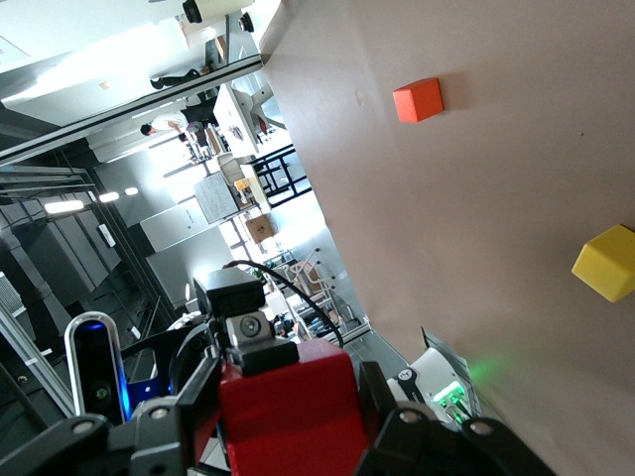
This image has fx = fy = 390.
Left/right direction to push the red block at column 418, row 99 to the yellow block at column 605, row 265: right.
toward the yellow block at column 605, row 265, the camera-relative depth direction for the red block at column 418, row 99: closer
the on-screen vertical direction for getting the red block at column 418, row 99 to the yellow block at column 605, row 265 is down
